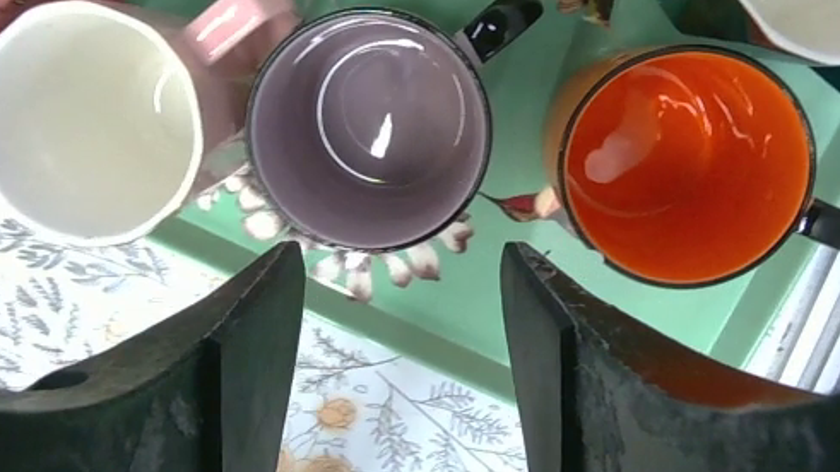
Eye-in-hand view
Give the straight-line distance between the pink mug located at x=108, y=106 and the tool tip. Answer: approx. 7.6 in
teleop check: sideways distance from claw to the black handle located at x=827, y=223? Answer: right by 6.2 in
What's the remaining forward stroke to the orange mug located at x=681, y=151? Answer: approx. 5.1 in
